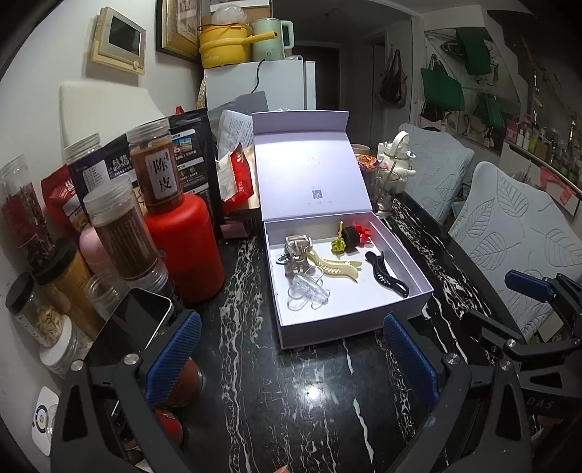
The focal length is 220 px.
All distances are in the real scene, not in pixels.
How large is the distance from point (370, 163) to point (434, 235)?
25.0 centimetres

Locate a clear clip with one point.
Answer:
(307, 291)

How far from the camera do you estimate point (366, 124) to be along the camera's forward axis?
2753 mm

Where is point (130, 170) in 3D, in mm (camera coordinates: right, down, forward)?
(-253, -120, 273)

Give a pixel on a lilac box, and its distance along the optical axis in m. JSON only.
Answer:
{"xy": [349, 327], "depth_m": 0.267}

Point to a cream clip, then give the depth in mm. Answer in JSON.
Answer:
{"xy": [333, 267], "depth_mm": 366}

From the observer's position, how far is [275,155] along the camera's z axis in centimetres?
44.6

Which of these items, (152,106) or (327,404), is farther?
(152,106)

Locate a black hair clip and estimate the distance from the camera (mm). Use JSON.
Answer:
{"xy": [385, 274], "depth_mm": 348}

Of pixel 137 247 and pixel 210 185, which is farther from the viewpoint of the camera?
pixel 210 185

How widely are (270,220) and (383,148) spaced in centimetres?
47.6

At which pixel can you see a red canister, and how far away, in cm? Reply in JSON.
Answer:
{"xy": [181, 247], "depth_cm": 26.7}

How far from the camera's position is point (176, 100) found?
65.0cm

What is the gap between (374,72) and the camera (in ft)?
7.089

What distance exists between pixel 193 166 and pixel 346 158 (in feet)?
1.049

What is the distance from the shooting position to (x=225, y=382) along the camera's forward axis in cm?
23.4

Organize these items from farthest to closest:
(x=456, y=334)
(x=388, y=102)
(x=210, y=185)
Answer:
(x=388, y=102)
(x=210, y=185)
(x=456, y=334)

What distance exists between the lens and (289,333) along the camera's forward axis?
252 mm

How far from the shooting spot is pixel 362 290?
0.343 meters

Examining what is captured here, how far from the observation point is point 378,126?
8.218 ft

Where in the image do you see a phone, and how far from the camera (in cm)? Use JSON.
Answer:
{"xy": [135, 327], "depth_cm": 16.5}

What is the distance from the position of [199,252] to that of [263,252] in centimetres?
15.9

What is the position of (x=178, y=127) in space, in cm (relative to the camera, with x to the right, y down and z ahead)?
(-18.4, -19.8, 29.9)
